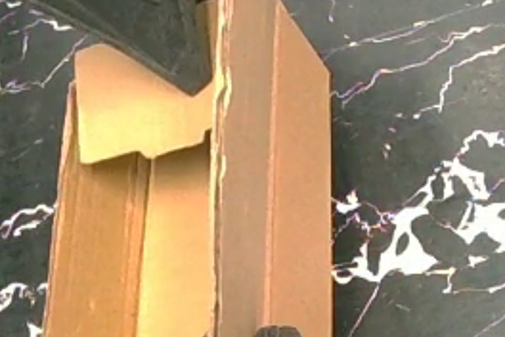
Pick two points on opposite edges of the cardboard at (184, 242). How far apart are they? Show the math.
Real size ≈ 10.5 cm
Edge pixels: (54, 225), (329, 261)
Apparent size = √((329 − 54)² + (261 − 225)²) = 277 px
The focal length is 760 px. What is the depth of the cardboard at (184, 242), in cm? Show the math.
Distance = focal length × real size ÷ apparent size = 760 × 10.5 ÷ 277 = 28.8 cm
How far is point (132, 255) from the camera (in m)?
0.310
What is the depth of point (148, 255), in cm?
31.1
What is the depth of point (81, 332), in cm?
27.9
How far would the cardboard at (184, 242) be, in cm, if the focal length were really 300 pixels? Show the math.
Distance = focal length × real size ÷ apparent size = 300 × 10.5 ÷ 277 = 11.4 cm
